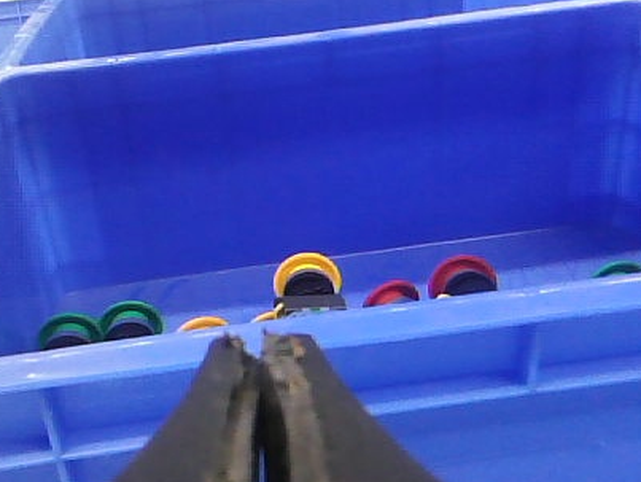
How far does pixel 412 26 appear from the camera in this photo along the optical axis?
494 mm

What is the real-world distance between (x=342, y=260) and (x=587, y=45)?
0.211 meters

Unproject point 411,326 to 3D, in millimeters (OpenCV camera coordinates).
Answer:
(24, 23, 210)

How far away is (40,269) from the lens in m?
0.490

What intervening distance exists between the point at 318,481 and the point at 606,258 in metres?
0.496

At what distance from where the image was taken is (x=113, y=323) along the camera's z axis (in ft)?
1.456

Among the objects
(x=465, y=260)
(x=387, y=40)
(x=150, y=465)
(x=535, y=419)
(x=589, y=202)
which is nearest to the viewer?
(x=150, y=465)

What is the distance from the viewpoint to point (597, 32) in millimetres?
510

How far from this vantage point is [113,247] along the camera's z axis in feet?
1.718

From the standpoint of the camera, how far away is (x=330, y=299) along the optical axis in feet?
1.352

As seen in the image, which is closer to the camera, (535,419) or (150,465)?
(150,465)

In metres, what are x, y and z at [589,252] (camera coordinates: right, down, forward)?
(0.180, 0.007, 0.545)

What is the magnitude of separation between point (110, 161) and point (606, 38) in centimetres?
32.7

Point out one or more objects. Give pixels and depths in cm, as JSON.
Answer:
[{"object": "yellow button", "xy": [309, 274], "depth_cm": 43.7}]

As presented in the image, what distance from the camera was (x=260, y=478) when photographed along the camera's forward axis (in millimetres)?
104

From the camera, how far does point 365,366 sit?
8.52 inches

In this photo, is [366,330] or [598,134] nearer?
[366,330]
